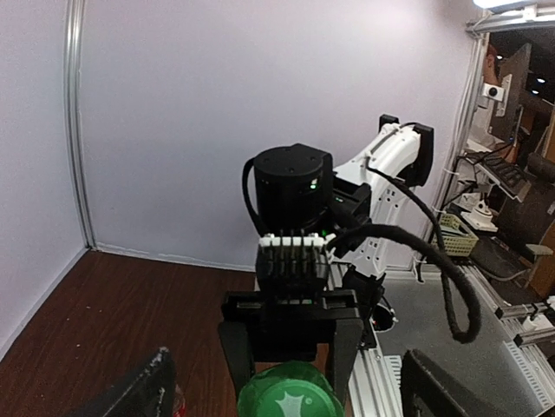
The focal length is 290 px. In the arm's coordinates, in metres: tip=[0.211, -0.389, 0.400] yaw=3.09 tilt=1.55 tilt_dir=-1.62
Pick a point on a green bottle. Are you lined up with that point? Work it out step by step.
Green bottle: pixel (291, 388)
Going straight down, the gripper lands at: (280, 412)
Error right in the picture ≈ 0.005 m
Error up in the picture ≈ 0.014 m
Picture right, in the arm's axes = (cos(yaw), sin(yaw)) = (cos(3.09), sin(3.09)) = (-0.999, 0.052)
Picture up, in the arm's axes = (-sin(yaw), cos(yaw)) = (-0.052, -0.999)
Move = error right · picture right + error up · picture up = 0.005 · (-0.999, 0.052) + 0.014 · (-0.052, -0.999) = (-0.006, -0.014) m
New position = tip + move = (0.211, -0.389) + (-0.006, -0.014) = (0.205, -0.403) m
Distance to move = √((-0.006)² + (-0.014)²) = 0.015 m
Lined up (within 0.02 m)? 0.015 < 0.02, so yes
